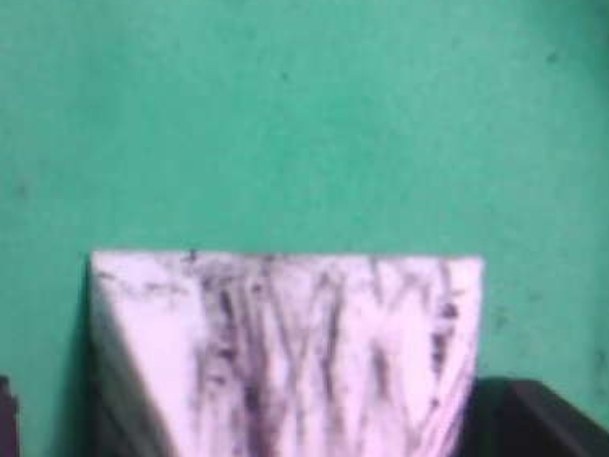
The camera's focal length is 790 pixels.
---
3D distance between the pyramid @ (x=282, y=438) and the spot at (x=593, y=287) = 5.4 centimeters
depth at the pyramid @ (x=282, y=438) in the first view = 11.0 centimeters
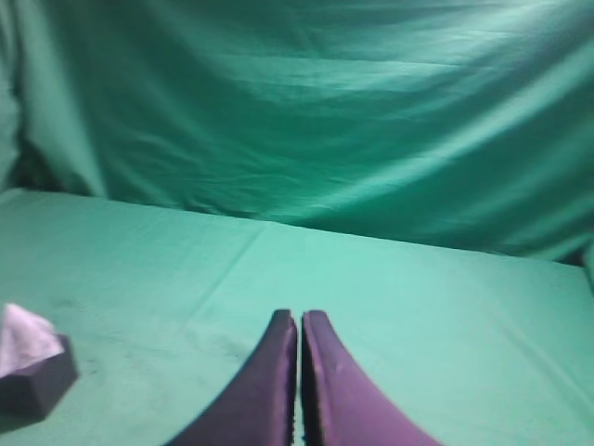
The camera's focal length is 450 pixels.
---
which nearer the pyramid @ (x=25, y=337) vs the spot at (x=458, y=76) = The pyramid @ (x=25, y=337)
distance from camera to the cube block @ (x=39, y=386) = 45.4 centimeters
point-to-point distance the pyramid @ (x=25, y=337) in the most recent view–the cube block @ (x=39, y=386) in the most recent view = 5.0 centimeters
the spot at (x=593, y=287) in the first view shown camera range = 12.7 centimeters
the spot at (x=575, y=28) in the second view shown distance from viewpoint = 60.6 centimeters
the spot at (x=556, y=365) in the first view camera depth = 12.8 centimeters
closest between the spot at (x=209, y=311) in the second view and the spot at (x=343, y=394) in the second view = The spot at (x=343, y=394) in the second view
